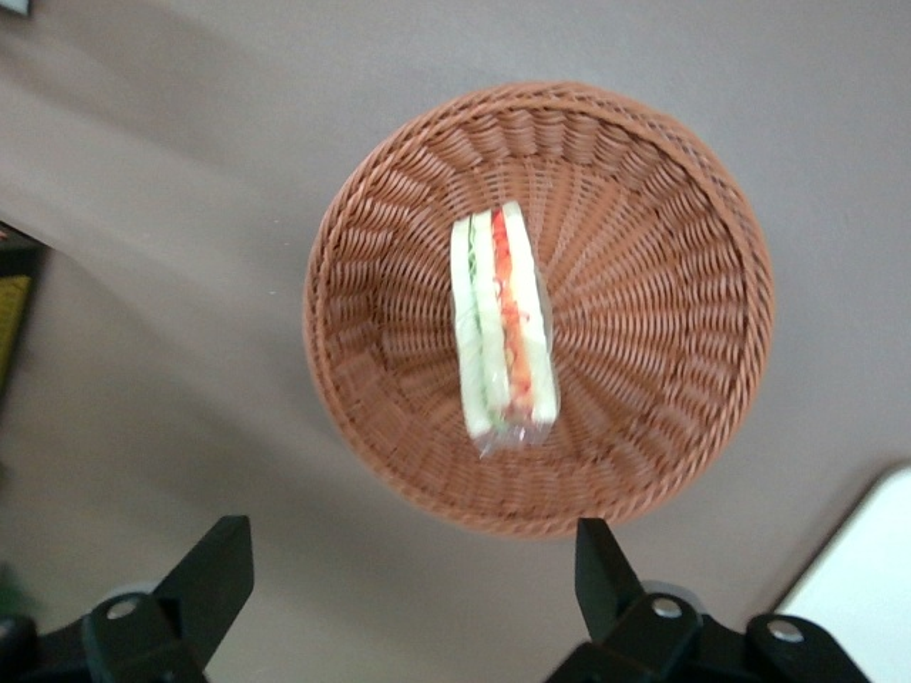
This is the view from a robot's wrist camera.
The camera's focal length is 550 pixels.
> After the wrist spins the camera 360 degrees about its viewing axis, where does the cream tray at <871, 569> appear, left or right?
right
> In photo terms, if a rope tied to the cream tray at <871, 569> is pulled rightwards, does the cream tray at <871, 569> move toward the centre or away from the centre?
away from the centre
